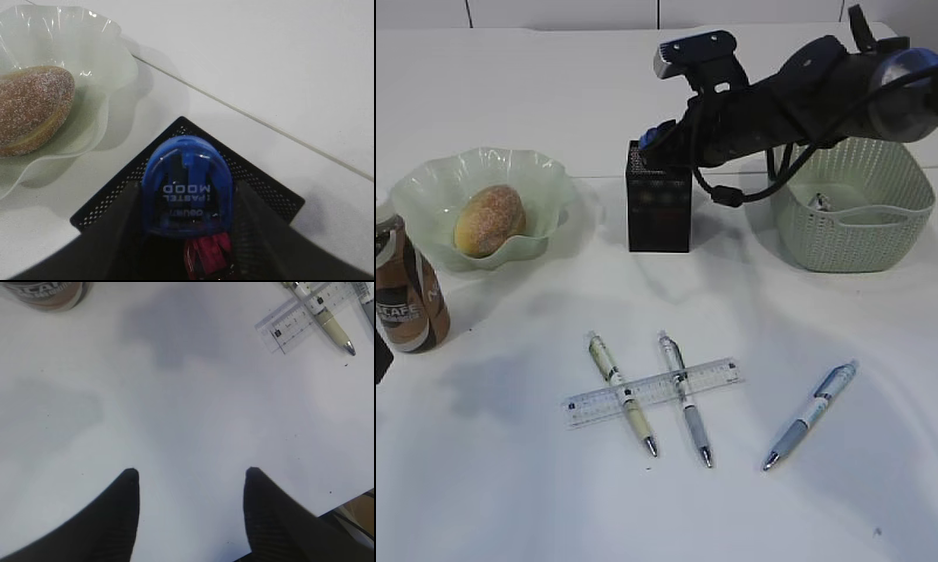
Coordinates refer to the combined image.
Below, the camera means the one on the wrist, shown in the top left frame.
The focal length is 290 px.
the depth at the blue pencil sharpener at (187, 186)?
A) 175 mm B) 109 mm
B)

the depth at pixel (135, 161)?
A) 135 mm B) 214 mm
A)

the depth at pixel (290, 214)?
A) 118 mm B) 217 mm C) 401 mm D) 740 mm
A)

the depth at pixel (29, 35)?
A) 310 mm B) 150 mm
A)

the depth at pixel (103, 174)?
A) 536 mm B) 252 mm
B)

